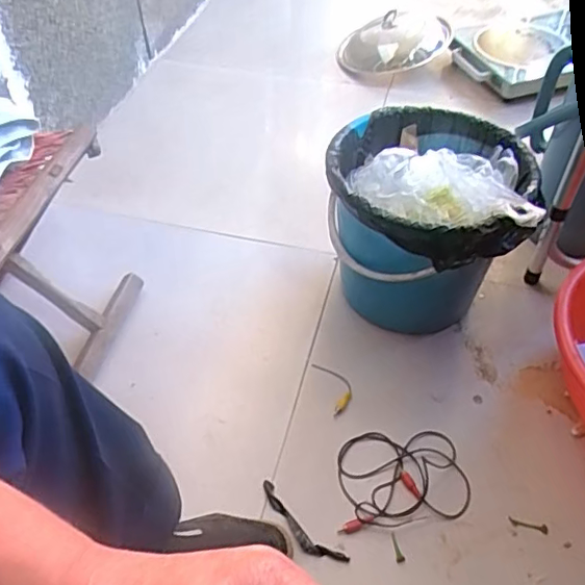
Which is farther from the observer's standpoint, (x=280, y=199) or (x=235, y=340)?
(x=280, y=199)

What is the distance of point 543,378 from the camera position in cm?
84.0

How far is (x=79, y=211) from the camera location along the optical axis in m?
1.11

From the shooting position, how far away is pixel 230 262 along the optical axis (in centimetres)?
100.8

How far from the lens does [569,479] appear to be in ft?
2.46

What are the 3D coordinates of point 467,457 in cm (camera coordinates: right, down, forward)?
(22.6, 21.2, 76.8)

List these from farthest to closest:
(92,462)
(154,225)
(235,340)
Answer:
1. (154,225)
2. (235,340)
3. (92,462)

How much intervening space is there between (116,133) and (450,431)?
84.8 cm

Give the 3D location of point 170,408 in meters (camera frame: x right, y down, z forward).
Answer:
(-0.171, 0.162, 0.833)

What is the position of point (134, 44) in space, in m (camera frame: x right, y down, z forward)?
(-0.342, -0.539, 1.296)

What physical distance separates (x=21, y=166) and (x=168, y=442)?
394 millimetres

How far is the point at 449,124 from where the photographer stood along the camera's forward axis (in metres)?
0.84

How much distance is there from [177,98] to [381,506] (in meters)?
0.89

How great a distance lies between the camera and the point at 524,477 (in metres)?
0.75

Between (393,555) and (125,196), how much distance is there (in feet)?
2.56

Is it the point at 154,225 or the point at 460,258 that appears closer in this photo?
the point at 460,258

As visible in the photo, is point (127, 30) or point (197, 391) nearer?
point (197, 391)

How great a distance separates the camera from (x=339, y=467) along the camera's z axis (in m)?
0.77

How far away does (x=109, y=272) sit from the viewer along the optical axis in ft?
3.25

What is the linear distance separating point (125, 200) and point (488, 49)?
2.777 feet

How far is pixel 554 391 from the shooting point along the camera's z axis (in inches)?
32.56

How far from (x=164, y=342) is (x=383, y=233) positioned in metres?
0.38

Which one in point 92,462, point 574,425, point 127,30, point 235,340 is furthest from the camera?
point 127,30
